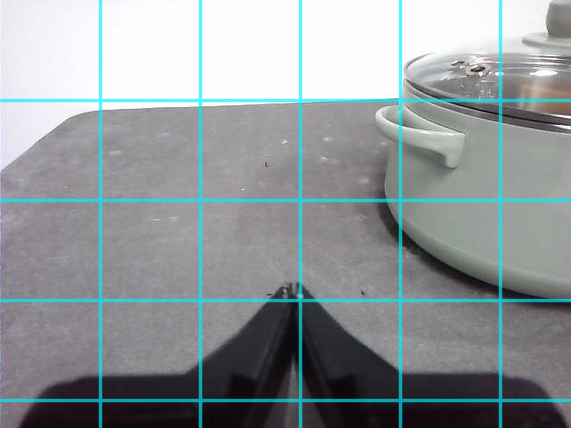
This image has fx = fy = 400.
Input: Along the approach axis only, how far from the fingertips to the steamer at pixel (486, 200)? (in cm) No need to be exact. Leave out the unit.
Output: 14
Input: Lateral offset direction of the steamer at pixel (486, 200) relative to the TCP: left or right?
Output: right
